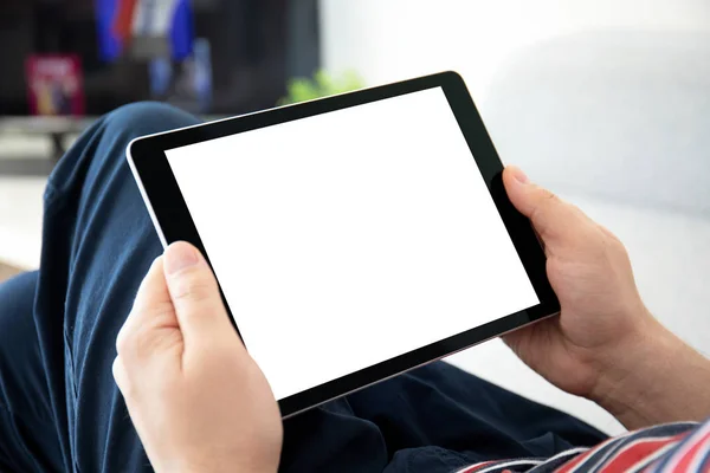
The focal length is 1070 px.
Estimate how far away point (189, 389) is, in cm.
49.5
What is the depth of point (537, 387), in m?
0.772
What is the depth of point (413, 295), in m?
0.597
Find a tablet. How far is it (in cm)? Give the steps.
Position in the image: (350, 232)
Endpoints: (137, 182), (546, 278)
Size in pixels = sqrt((546 - 137)^2 + (278 - 182)^2) = 420 px
Actual size ≈ 23.0 cm
Depth = focal length * actual size / size in pixels = 1070 * 23.0 / 420 = 58.6 cm
